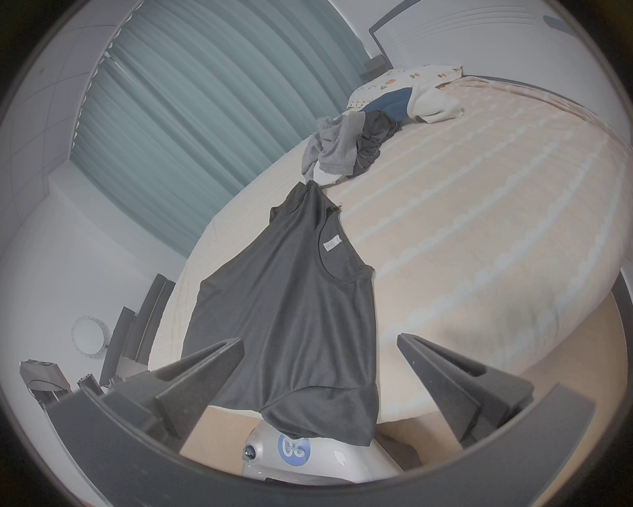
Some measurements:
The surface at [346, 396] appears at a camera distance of 14.6 cm.
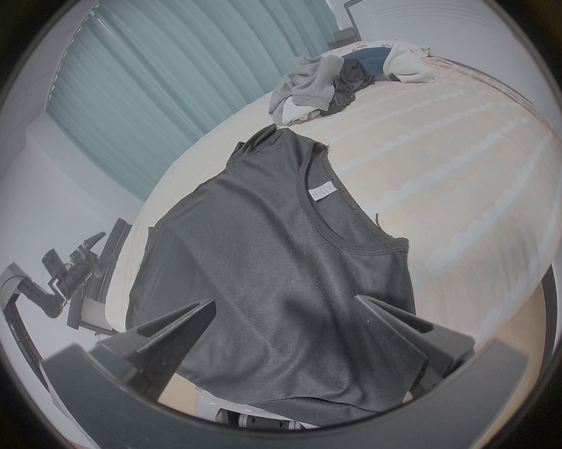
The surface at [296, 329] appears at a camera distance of 11.5 cm.
